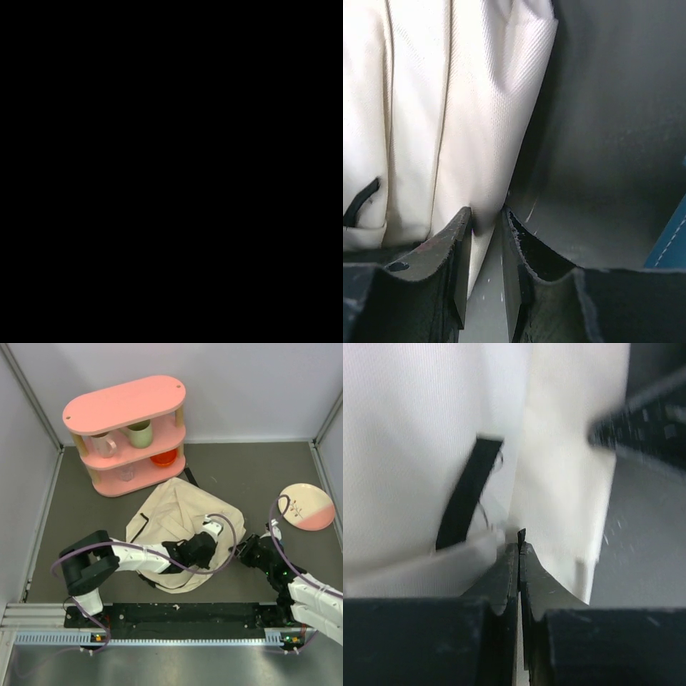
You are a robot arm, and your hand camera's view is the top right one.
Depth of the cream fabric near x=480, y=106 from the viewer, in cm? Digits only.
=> 11.9
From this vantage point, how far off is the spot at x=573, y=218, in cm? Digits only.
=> 14.3
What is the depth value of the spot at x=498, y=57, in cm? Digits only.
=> 11.1
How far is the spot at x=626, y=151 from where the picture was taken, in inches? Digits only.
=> 4.8
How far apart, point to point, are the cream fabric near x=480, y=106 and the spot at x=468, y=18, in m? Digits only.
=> 0.036
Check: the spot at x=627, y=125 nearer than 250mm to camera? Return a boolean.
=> True
